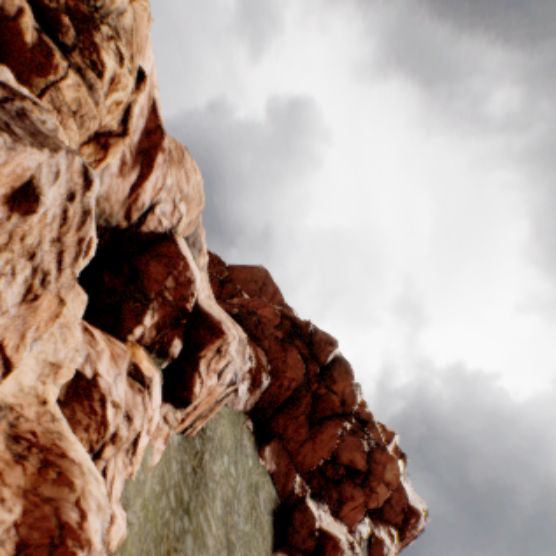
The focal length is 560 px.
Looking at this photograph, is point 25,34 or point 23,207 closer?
point 23,207

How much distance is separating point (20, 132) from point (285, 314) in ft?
148

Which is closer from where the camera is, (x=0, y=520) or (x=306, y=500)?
(x=0, y=520)

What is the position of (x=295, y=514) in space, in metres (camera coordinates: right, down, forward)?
(1.54, 21.34, 47.50)

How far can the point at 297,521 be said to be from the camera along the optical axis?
154 feet

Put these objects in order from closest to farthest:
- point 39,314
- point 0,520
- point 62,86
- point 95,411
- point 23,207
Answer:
1. point 23,207
2. point 39,314
3. point 0,520
4. point 62,86
5. point 95,411

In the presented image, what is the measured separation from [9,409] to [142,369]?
8495 millimetres

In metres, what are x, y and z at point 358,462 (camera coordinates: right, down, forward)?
(8.91, 20.66, 60.21)

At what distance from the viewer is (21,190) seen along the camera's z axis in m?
8.42

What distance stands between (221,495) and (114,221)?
1969 centimetres

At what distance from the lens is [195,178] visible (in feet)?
95.4

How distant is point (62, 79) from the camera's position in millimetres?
14666

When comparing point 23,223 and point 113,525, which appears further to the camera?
point 113,525

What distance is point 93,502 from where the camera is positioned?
550 inches

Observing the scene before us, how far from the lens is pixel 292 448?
4976cm

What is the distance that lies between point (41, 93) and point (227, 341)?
1502 cm

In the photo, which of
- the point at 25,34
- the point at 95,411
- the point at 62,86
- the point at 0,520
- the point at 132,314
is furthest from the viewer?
the point at 132,314

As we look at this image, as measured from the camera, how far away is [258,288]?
70.4 metres

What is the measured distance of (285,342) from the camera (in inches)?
2015

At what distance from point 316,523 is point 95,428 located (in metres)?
35.6

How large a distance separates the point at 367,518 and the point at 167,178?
56.3m

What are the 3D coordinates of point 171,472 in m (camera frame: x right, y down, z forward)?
(-5.58, 10.11, 27.45)

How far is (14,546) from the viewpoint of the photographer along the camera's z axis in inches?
463
